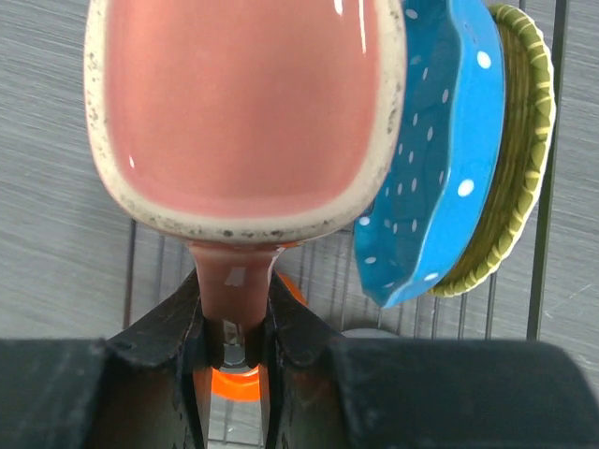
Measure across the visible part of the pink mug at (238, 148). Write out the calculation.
Real size ≈ 6.1 cm
Edge pixels: (91, 148), (391, 148)
Apparent size = 391 − 91 = 300 px
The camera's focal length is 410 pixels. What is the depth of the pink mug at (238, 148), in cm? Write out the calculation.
Distance = focal length × real size / apparent size = 410 × 6.1 / 300 = 8.3 cm
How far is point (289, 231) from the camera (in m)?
0.083
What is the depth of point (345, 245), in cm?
36.1
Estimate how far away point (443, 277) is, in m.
0.201
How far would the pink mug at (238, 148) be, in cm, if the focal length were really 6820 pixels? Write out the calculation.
Distance = focal length × real size / apparent size = 6820 × 6.1 / 300 = 138.7 cm
